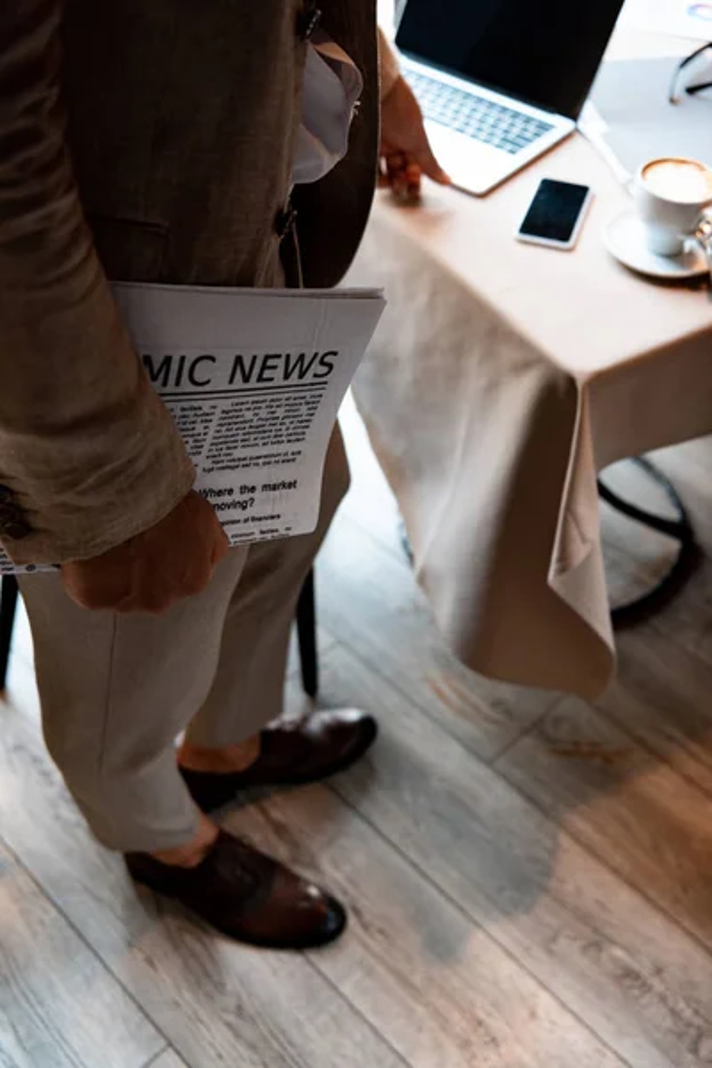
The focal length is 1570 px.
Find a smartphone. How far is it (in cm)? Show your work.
Location: (556, 214)
Edges: (531, 242), (581, 186)
Apparent span = sqrt((581 - 531)^2 + (242 - 186)^2) = 75 px
Physical span: about 10.2 cm
Distance from the camera = focal length * physical span / apparent span = 1570 * 10.2 / 75 = 213.5 cm
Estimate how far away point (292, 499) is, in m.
1.820
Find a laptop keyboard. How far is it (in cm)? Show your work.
Location: (476, 114)
Edges: (408, 80), (536, 139)
Apparent span = sqrt((536 - 408)^2 + (139 - 80)^2) = 141 px
Physical span: about 20.3 cm
Distance from the camera = focal length * physical span / apparent span = 1570 * 20.3 / 141 = 226.0 cm
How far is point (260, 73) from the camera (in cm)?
145.5
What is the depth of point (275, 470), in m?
1.776
